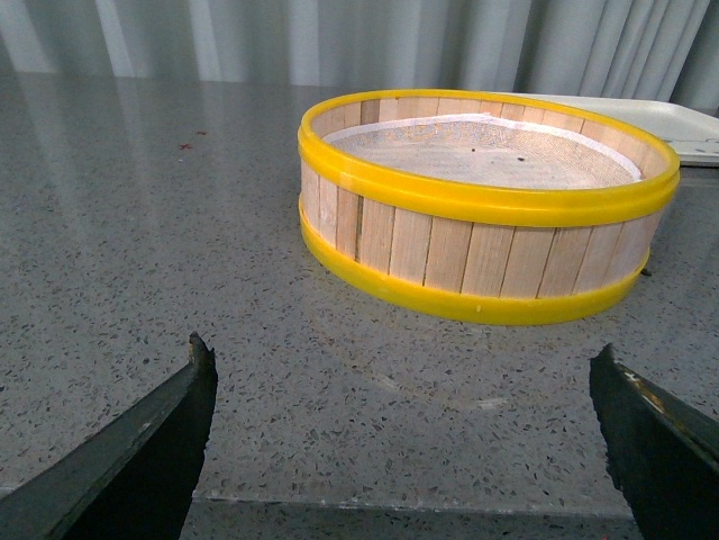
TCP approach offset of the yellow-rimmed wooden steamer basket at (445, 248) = 10.1cm.
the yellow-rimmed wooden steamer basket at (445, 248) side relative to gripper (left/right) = Right.
